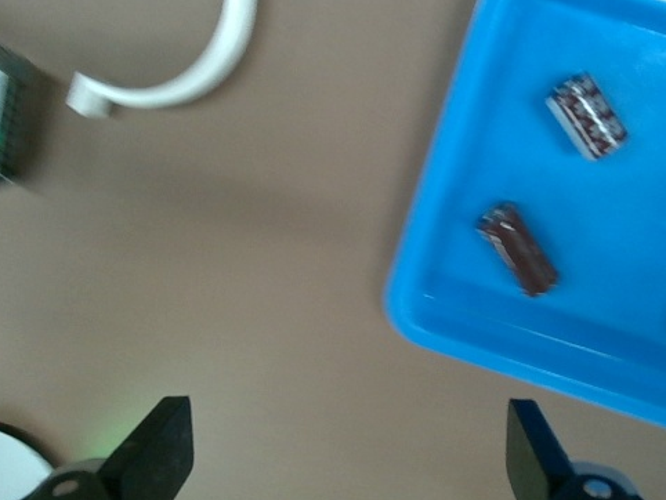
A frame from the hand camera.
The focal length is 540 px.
Turning the camera which way, right or left, would fail to move the white curved bracket toward the centre of the frame?
A. right
B. left
Answer:
A
Which of the image's two halves, left or right, should you print if you want the white curved bracket in the print?
A. left
B. right
Answer:
A
